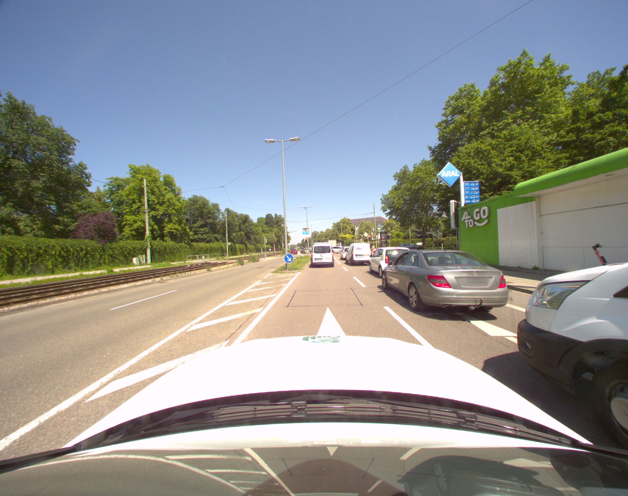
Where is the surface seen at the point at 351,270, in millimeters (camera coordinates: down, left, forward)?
(1484, -2100, 15066)

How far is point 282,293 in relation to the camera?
7.83 meters

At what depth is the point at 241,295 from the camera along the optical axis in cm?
790

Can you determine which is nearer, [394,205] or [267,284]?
[267,284]

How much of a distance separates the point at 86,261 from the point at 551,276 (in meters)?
30.3

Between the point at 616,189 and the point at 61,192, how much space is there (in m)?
39.0

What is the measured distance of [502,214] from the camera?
12551 mm

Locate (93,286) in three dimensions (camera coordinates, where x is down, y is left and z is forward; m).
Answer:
(2.10, 11.85, 12.40)

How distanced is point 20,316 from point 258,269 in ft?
40.4

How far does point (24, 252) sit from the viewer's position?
1695 cm

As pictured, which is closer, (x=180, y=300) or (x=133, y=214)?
(x=180, y=300)

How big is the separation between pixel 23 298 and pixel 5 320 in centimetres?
542

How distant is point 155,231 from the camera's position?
3660cm

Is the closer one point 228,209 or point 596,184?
point 596,184

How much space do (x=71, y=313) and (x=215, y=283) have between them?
5.09 metres

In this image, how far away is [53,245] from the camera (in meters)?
18.8

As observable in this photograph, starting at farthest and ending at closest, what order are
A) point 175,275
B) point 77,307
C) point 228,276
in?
point 175,275
point 228,276
point 77,307

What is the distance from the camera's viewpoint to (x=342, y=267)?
16.7m

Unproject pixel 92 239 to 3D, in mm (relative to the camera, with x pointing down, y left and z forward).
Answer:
(-648, 21735, 22640)

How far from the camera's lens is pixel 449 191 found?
2614 centimetres

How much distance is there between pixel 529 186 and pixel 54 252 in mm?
31364

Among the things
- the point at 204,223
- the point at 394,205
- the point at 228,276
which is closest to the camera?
the point at 228,276

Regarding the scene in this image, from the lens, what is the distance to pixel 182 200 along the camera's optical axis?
3659 centimetres
